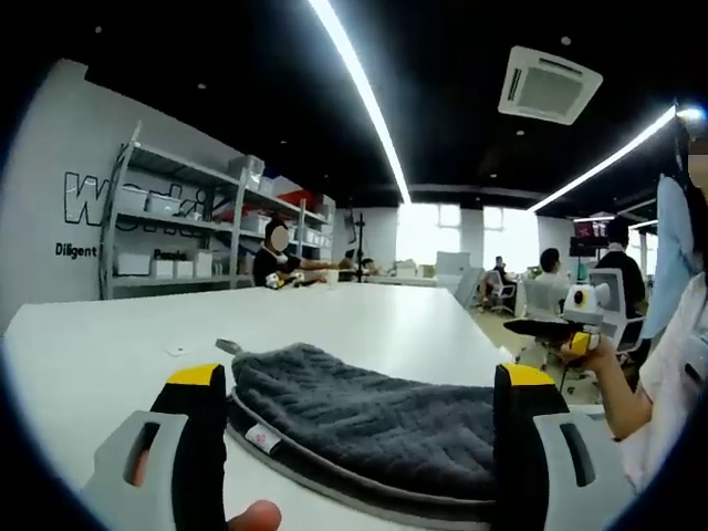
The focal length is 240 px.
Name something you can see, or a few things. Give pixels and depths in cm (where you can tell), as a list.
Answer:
- white table (100, 343)
- person (276, 257): 210.1 cm
- dark grey towel (376, 426): 17.4 cm

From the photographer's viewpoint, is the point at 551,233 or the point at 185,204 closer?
the point at 185,204

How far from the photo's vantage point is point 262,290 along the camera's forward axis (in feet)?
4.104

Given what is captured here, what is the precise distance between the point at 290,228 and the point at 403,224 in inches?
138.01

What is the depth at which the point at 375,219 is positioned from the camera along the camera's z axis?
21.213 feet

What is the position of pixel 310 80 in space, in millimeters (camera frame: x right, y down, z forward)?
(-509, -1963, 1876)

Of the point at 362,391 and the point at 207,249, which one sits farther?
the point at 207,249

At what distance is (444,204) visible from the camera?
588.3 cm

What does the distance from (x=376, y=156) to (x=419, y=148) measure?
76.6 cm

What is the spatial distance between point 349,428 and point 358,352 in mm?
288

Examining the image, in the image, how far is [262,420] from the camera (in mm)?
165

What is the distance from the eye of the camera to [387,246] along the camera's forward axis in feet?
20.701

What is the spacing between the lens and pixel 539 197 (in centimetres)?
420.9

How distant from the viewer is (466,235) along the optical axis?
5.696 m

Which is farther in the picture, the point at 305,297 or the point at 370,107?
the point at 370,107

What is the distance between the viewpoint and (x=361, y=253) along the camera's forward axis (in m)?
2.525

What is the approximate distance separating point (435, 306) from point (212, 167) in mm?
3184

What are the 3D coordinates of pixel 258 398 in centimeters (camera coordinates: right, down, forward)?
(-9.8, 13.0, 18.8)
